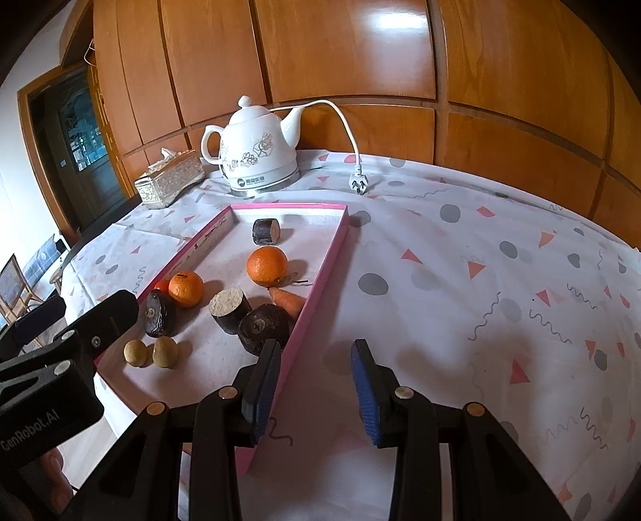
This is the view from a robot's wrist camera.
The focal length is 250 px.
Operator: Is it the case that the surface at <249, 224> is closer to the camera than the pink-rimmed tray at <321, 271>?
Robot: no
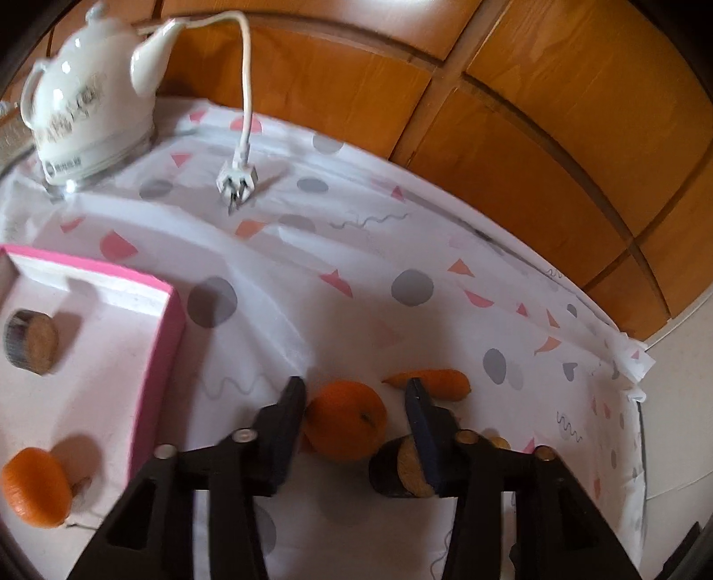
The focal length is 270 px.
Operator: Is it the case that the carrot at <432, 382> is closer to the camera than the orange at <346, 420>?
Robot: no
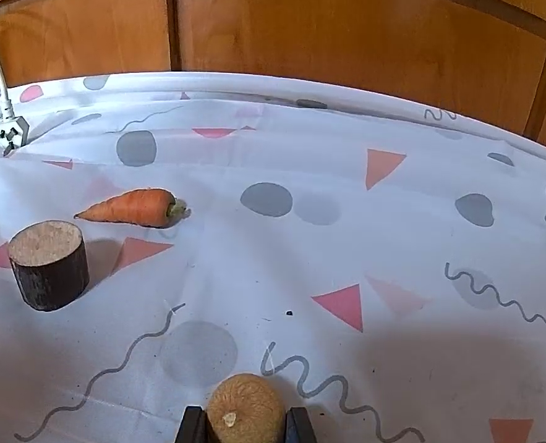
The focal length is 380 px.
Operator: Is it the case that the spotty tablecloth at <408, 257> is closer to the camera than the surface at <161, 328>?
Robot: no
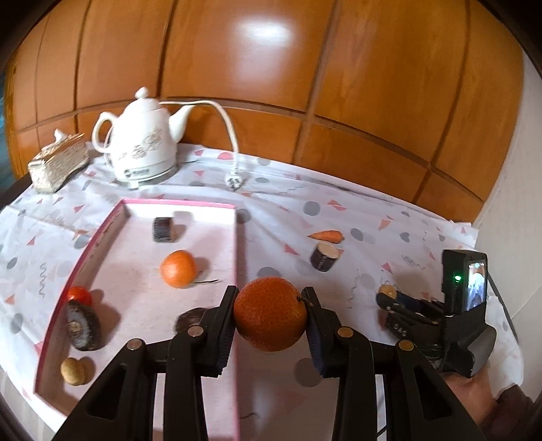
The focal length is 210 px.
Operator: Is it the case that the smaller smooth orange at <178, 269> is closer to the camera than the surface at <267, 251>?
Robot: yes
